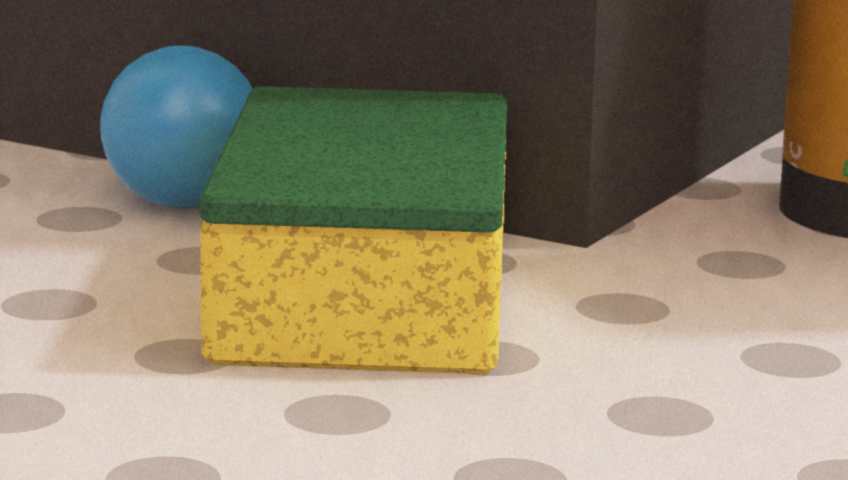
Q1. Is the sponge at (356, 232) in excess of 20 centimetres from the lens?
a. Yes
b. No
A1. a

Q2. Looking at this photo, what's the depth of the ball at (171, 122)?
a. 282 centimetres
b. 130 centimetres
c. 613 centimetres
d. 60 centimetres
A2. d

Q3. Please tell me the depth of the spot at pixel (508, 261) as seen from the camera.
a. 7 centimetres
b. 29 centimetres
c. 59 centimetres
d. 15 centimetres
A3. c

Q4. how far is it the spot at pixel (508, 261) to the ball at (171, 122)
a. 3 centimetres
b. 7 centimetres
c. 9 centimetres
d. 5 centimetres
A4. c

Q5. Work out how far the spot at pixel (373, 340) is from the camera's viewpoint.
a. 24 centimetres
b. 51 centimetres
A5. b

Q6. What distance is the spot at pixel (589, 129) from the camera at?
a. 267 centimetres
b. 125 centimetres
c. 28 centimetres
d. 59 centimetres
A6. d

Q7. What's the 3D distance the spot at pixel (827, 2) to the sponge at (356, 232)?
a. 32 centimetres
b. 62 centimetres
c. 120 centimetres
d. 16 centimetres
A7. d

Q8. depth from camera for the spot at pixel (827, 2)
a. 118 centimetres
b. 60 centimetres
c. 234 centimetres
A8. b

